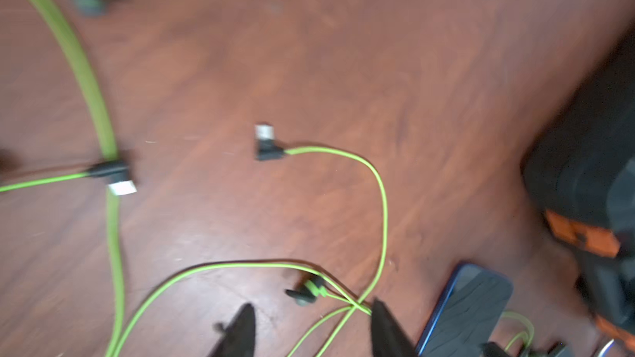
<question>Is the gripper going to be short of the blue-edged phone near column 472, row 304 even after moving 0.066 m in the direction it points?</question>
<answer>Yep</answer>
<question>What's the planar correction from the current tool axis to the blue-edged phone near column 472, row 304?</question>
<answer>Right by 16.6 cm; down by 16.1 cm</answer>
